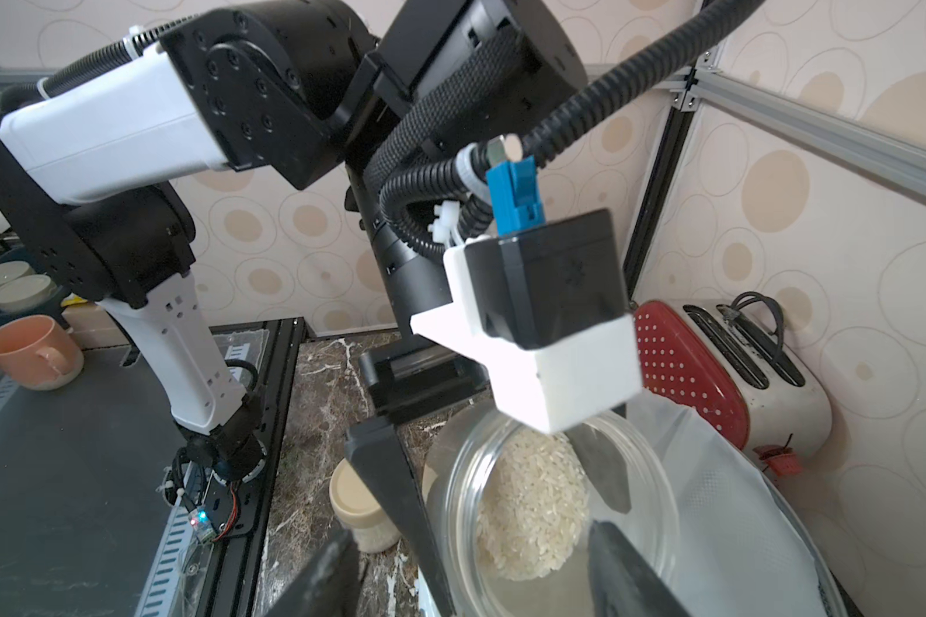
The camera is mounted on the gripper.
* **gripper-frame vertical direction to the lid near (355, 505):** down
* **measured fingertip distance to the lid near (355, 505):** 0.397 m
